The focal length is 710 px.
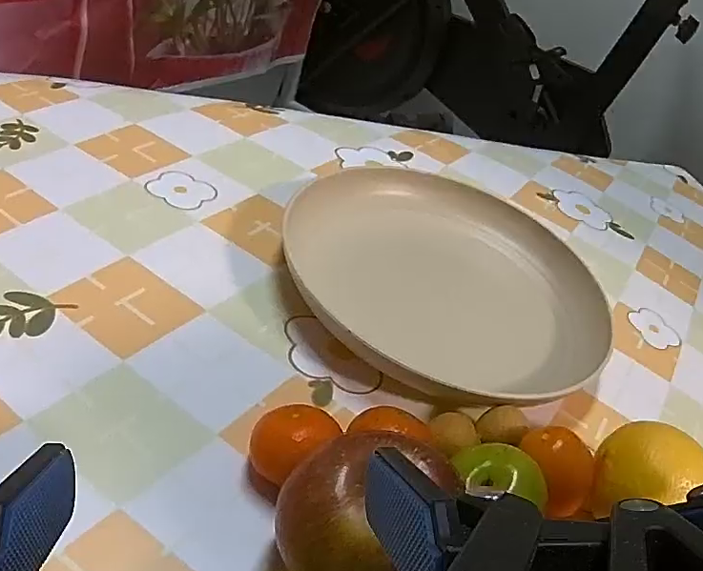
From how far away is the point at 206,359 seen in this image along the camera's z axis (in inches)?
12.53

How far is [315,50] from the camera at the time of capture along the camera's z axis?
1.52m

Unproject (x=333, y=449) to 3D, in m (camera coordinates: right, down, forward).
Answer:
(-0.005, 0.053, 0.229)

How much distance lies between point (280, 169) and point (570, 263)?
20.0 centimetres

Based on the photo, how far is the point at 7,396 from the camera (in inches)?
10.50

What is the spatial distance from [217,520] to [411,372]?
0.11m

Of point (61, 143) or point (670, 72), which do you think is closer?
point (61, 143)

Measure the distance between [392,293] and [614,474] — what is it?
6.21 inches

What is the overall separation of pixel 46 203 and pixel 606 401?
33.2 cm

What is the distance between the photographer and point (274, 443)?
0.26 metres

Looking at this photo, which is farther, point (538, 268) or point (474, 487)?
point (538, 268)

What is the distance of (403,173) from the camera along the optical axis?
1.501 ft

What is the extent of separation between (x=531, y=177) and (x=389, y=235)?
21.0cm

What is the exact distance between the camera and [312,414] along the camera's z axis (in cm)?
27.3

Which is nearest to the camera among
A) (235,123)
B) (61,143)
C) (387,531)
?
(387,531)

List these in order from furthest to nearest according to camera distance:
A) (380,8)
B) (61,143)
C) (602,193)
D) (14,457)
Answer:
1. (380,8)
2. (602,193)
3. (61,143)
4. (14,457)

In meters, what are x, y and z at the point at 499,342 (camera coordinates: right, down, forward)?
(0.081, 0.031, 0.383)

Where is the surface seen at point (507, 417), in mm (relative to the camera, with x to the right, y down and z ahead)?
(70, 57, 308)

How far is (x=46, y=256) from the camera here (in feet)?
1.11

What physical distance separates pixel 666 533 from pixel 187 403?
23.5 cm

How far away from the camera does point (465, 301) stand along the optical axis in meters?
0.40

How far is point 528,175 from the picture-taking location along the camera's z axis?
0.58 metres
